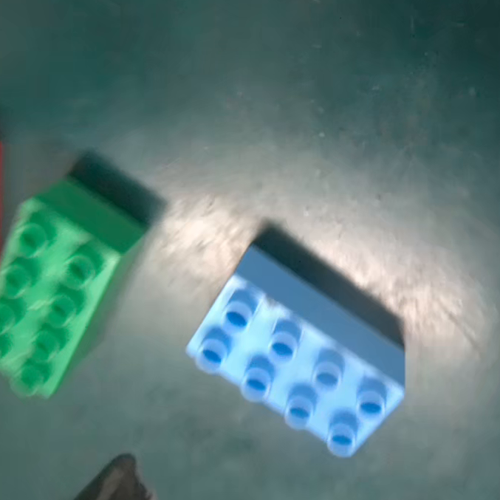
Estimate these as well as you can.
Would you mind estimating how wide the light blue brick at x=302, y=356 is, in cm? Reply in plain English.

A gripper closing on the light blue brick at x=302, y=356 needs an opening of about 3.9 centimetres.

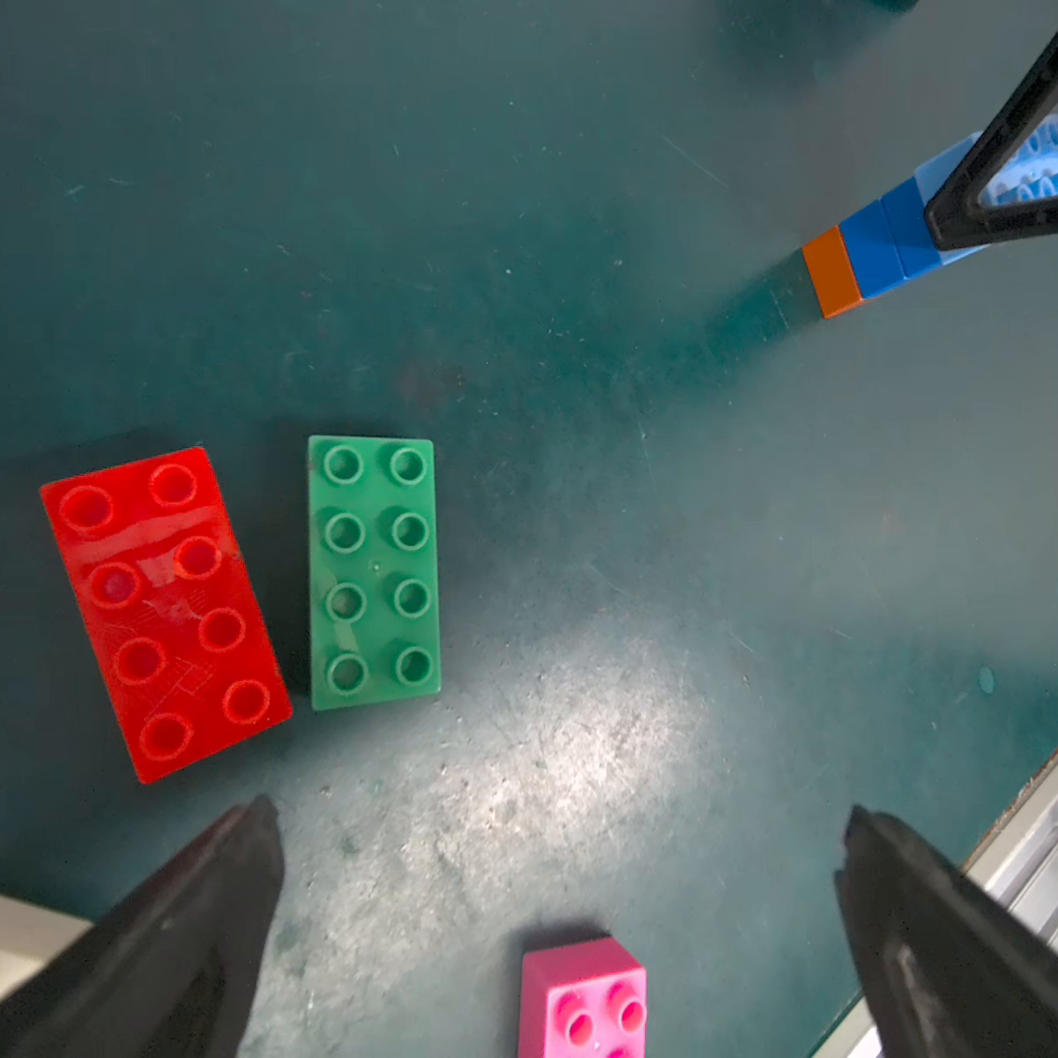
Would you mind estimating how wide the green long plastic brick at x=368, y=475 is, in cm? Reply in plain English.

A gripper closing on the green long plastic brick at x=368, y=475 needs an opening of about 3.0 centimetres.

